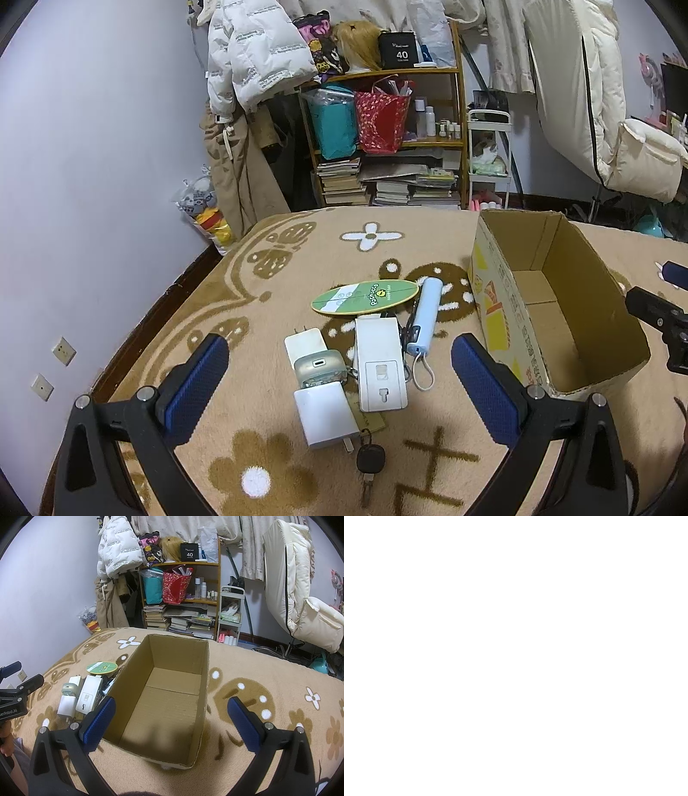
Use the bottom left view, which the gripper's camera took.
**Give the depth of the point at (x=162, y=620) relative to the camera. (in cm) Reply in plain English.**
It's roughly 119.8 cm from the lens.

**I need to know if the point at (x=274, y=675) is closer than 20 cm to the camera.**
No.

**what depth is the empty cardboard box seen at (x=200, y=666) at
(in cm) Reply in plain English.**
The empty cardboard box seen at (x=200, y=666) sits about 33.3 cm away.

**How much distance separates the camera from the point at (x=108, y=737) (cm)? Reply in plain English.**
The depth is 18.6 cm.

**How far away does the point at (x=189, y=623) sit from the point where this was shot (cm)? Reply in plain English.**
119.6 cm from the camera.

